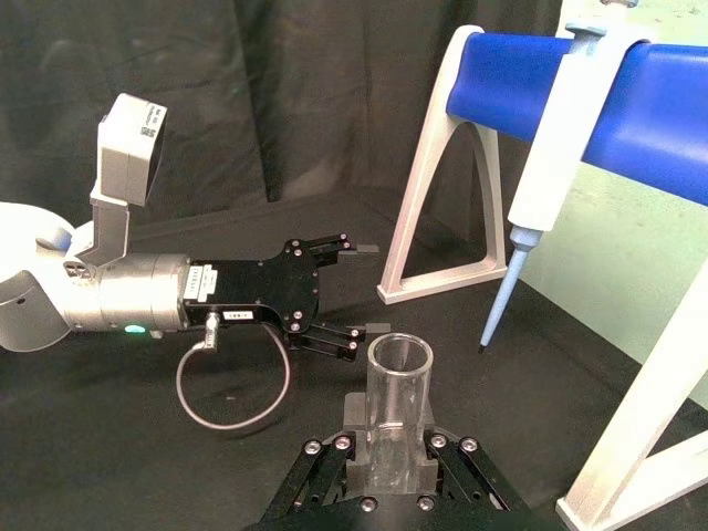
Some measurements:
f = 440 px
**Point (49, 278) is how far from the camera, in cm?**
~28.5 cm

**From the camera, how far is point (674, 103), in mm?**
~224 mm

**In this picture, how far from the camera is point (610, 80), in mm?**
~242 mm

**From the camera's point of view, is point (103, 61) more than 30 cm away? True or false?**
true

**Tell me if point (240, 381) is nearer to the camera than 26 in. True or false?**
true

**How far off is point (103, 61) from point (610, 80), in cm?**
~60.1 cm

